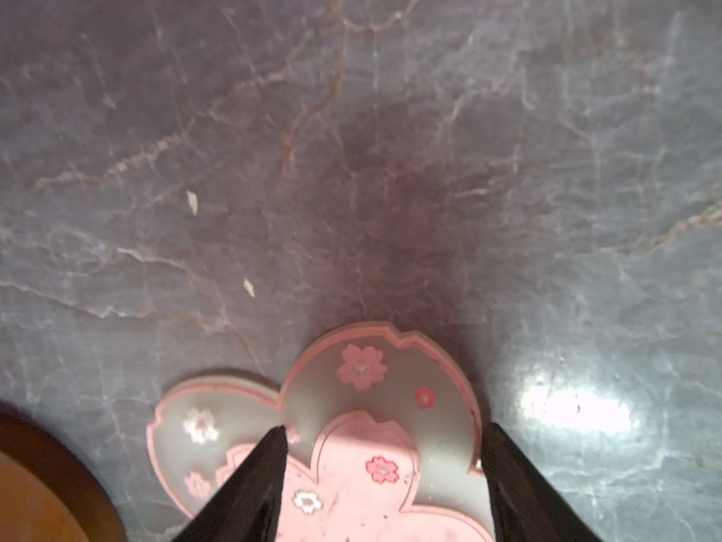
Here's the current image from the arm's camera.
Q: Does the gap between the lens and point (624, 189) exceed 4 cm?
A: yes
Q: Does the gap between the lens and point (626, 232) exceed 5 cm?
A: yes
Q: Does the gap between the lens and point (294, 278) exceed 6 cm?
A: yes
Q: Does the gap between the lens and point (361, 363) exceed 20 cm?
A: no
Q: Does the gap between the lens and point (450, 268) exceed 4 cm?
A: yes
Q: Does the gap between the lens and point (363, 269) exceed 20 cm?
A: no
